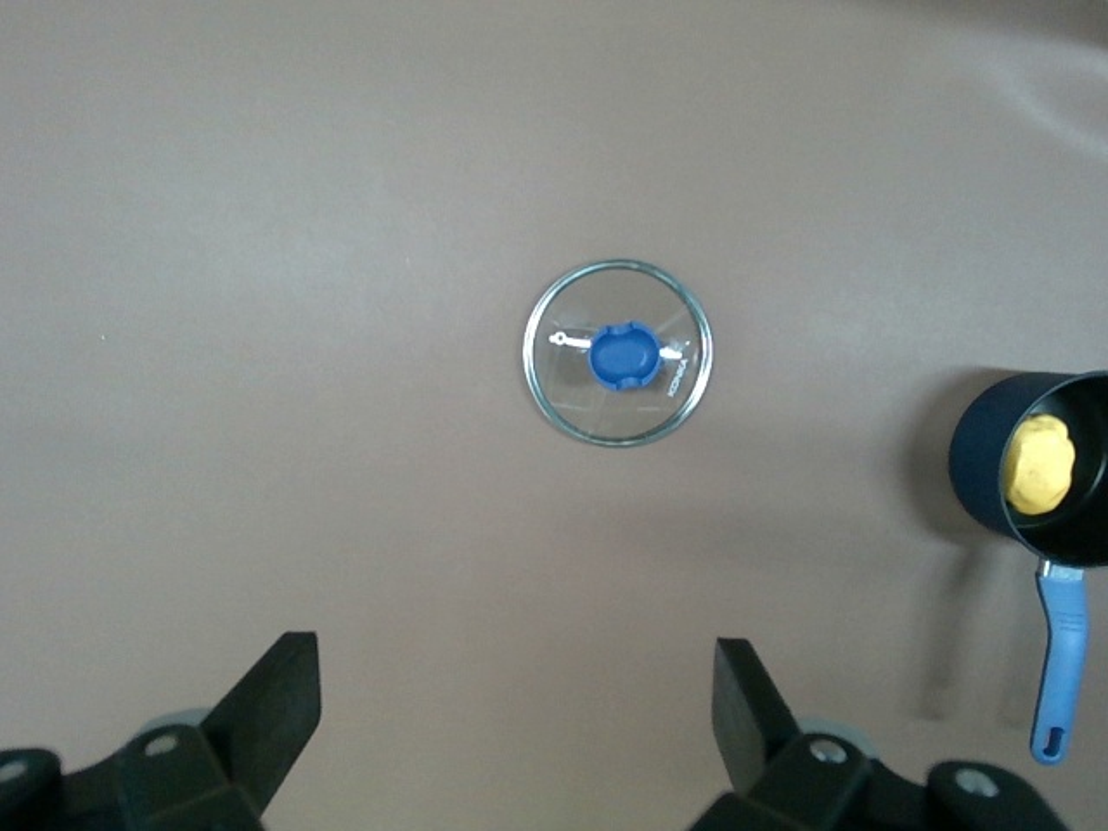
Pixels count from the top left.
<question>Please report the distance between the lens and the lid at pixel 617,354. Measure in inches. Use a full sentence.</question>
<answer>The estimated depth of the lid at pixel 617,354 from the camera is 22.8 in.</answer>
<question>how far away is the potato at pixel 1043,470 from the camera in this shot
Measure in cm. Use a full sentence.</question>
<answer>The potato at pixel 1043,470 is at a depth of 59.5 cm.</answer>
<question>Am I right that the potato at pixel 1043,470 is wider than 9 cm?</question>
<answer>No</answer>
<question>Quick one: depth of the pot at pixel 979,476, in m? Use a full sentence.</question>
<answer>The range from the camera to the pot at pixel 979,476 is 0.592 m.</answer>
